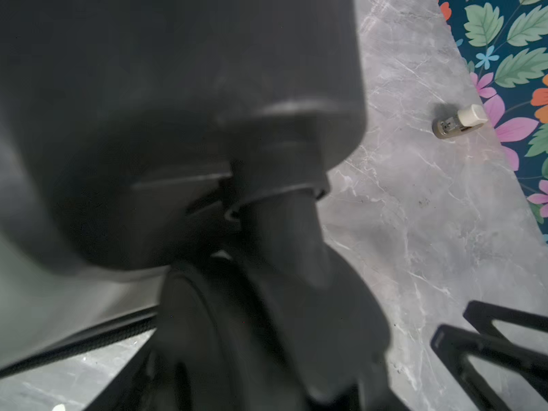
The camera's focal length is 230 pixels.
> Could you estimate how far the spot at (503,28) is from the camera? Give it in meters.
0.421 meters.
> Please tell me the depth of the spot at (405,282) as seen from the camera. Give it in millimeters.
291 millimeters.
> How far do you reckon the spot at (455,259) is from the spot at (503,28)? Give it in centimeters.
37.7 centimeters.
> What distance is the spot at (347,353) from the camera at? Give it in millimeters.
49 millimeters.
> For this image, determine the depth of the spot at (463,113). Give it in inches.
13.4 inches.
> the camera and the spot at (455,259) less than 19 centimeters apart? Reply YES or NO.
NO.
